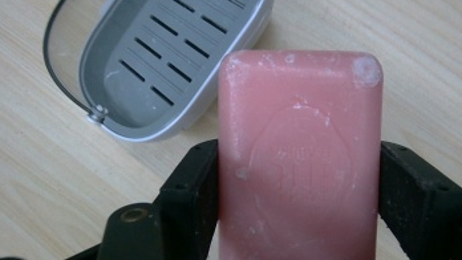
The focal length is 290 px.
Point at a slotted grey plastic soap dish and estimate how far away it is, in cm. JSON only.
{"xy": [140, 39], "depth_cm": 17.6}
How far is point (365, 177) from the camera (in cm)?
8.5
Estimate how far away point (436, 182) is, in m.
0.071
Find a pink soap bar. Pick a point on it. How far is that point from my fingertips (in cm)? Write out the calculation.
Where the fingertips would meet: at (294, 159), depth ~ 11.2 cm
Pink soap bar: at (300, 97), depth ~ 8.3 cm
Forward = object depth - fingertip depth = 8.3 - 11.2 = -2.9 cm
Right of the fingertips ~ -0.1 cm
Down from the fingertips ~ -2.0 cm
Distance = sqrt(forward**2 + right**2 + down**2) = sqrt((-2.9)**2 + (-0.1)**2 + (-2.0)**2) = 3.5 cm
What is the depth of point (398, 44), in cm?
18.9
